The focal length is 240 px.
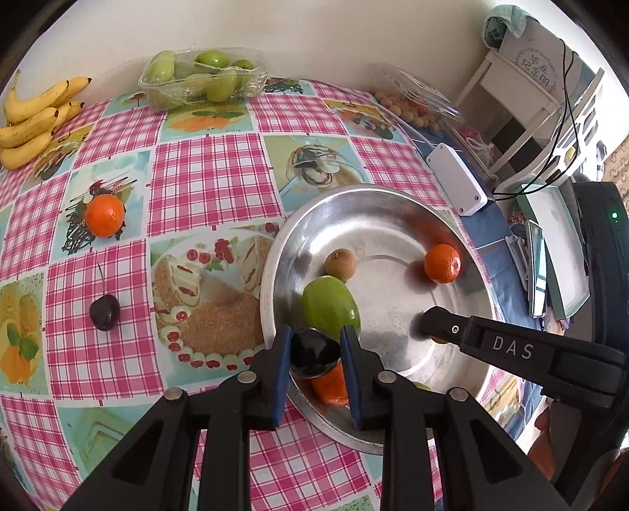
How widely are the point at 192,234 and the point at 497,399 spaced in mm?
375

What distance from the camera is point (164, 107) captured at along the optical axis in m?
0.222

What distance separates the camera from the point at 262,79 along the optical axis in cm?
25.1

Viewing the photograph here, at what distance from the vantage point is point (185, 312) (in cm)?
15.9

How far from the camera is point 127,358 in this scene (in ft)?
0.425

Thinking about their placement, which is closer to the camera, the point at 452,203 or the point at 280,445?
the point at 280,445

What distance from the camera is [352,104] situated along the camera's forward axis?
35.9 centimetres

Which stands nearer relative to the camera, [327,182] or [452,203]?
[327,182]

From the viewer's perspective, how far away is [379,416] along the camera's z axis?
61 millimetres

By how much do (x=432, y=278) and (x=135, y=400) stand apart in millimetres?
281

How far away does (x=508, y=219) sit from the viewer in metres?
0.390

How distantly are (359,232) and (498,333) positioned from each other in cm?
16.7

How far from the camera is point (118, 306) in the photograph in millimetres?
133

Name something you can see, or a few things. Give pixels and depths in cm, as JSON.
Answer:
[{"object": "cherry", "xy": [315, 353], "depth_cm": 11.0}, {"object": "shared steel bowl", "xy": [275, 252], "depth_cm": 16.1}]

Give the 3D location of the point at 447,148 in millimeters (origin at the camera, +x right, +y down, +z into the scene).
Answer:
(209, -188, 298)

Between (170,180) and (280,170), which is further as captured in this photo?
(280,170)

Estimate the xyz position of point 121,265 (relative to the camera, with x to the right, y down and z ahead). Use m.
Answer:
(-0.158, -0.004, 0.152)

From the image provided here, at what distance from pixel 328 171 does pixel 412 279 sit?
0.149 m
